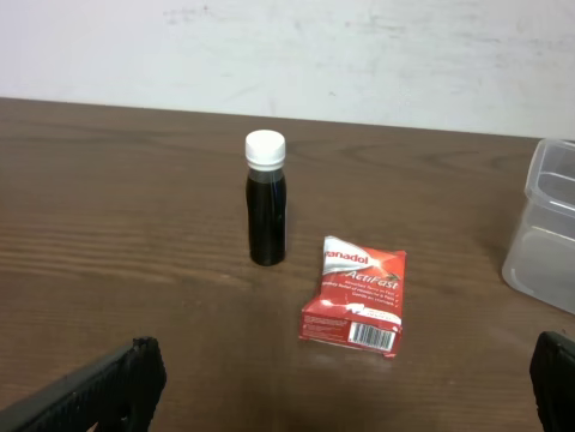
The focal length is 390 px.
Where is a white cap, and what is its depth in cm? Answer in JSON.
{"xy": [265, 142], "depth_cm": 28.9}
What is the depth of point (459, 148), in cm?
56.4
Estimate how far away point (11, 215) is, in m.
0.352
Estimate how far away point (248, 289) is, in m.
0.314
